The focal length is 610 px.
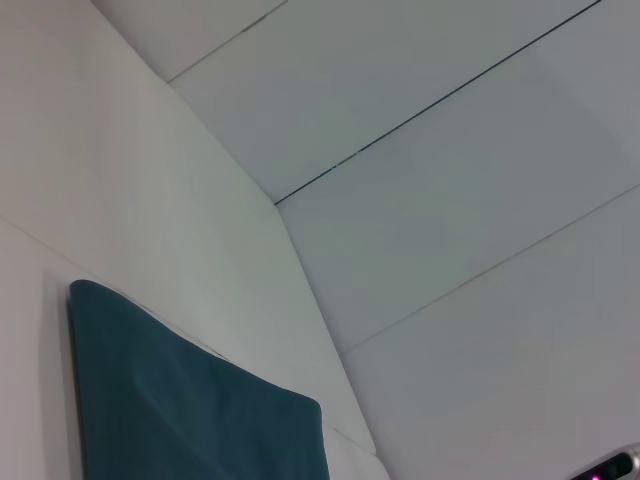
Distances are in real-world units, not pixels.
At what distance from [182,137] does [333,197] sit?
42.7cm

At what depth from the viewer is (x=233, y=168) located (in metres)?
1.139

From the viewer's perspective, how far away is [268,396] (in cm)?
66.0

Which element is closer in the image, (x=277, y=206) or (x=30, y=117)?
(x=30, y=117)

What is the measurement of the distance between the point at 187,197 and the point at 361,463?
43.9cm

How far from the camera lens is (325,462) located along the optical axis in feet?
2.316

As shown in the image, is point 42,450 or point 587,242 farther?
point 587,242

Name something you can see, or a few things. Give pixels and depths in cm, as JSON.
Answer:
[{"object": "shirt", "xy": [181, 421], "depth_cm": 46.6}]

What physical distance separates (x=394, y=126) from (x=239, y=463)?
2.938 feet

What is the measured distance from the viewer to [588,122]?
1.110 meters

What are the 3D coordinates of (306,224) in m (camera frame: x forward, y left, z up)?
(1.272, 0.014, 0.041)

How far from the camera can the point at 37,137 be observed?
50.9 cm

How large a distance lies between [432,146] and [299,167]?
27.3 centimetres

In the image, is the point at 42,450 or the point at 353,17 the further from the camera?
the point at 353,17

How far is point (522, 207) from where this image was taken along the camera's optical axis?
1092 millimetres

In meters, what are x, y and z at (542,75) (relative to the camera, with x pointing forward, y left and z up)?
(1.190, -0.443, 0.326)

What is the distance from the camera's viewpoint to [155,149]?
0.775 metres

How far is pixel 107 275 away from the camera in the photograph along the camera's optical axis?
0.487m
